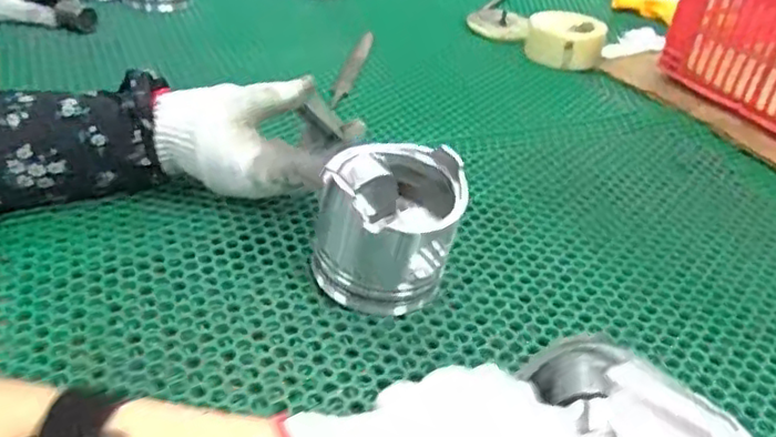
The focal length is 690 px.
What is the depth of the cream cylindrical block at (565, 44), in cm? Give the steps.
Endpoints: (524, 40), (606, 40)
Physical size ≈ 10.4 cm
Size in pixels = 606 - 524 = 82 px
Depth = focal length × physical size / size in pixels = 690 × 10.4 / 82 = 87.5 cm
